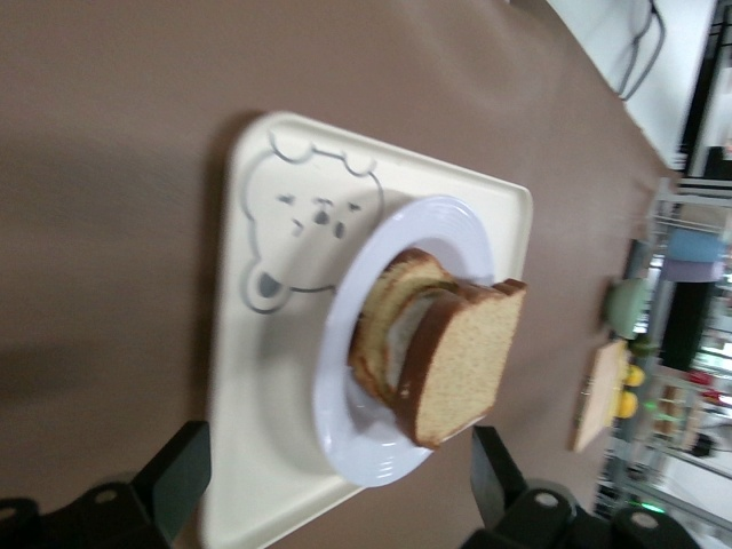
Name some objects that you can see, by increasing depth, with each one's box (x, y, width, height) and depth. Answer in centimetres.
1. white tray: [201, 113, 331, 436], 26.3 cm
2. bread slice: [392, 279, 135, 170], 29.0 cm
3. white plate: [313, 197, 181, 290], 31.0 cm
4. bread slice: [348, 248, 108, 157], 31.3 cm
5. green bowl: [604, 278, 45, 62], 89.0 cm
6. wooden cutting board: [572, 340, 55, 112], 100.1 cm
7. yellow lemon: [616, 391, 22, 28], 118.5 cm
8. yellow lemon: [624, 365, 21, 23], 118.5 cm

